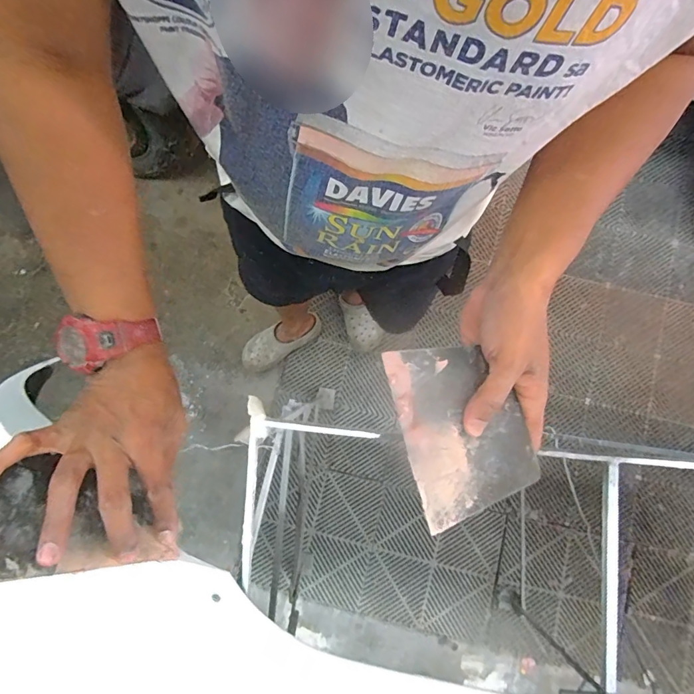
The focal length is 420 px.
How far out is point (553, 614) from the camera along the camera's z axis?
124.1 cm

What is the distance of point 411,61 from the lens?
0.235 m

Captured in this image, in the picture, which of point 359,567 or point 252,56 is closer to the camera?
point 252,56

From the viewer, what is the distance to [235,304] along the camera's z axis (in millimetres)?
1413

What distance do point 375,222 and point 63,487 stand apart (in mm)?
321

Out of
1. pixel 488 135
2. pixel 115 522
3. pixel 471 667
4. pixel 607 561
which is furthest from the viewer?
pixel 471 667

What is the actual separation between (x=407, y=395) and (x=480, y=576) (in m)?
1.197

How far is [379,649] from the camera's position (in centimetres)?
128.1

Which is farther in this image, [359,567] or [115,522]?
[359,567]

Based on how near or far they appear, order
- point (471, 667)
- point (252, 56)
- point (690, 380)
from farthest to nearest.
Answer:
point (690, 380) → point (471, 667) → point (252, 56)

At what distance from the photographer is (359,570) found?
1.282 meters

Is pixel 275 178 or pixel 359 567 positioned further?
pixel 359 567

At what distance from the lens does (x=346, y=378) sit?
136.8cm

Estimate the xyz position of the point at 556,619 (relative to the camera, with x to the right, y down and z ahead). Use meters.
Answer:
(0.620, 0.807, 1.235)

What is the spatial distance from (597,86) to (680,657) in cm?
170.2

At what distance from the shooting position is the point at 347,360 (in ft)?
4.509

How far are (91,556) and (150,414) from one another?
111 millimetres

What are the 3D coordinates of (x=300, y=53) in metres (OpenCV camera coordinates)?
(-0.026, -0.163, 0.232)

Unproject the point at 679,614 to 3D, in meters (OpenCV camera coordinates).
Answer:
(0.980, 0.790, 1.233)

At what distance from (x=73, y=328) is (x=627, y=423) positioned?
1533mm

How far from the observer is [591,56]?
0.226 m

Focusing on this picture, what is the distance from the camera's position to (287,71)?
238 mm

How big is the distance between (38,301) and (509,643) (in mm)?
1852
